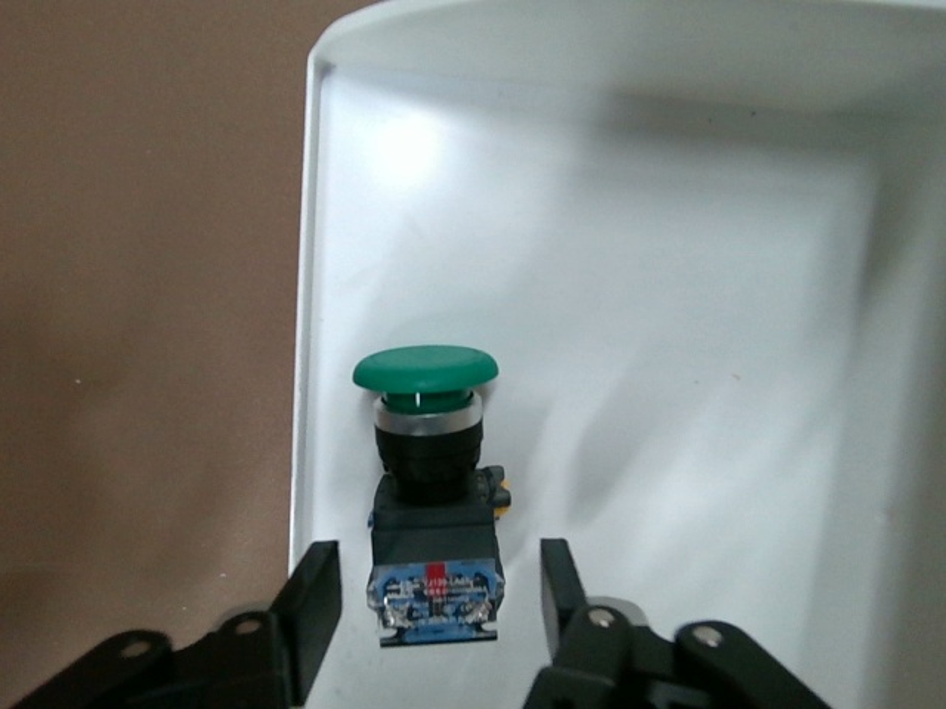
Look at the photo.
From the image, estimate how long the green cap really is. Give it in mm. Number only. 40
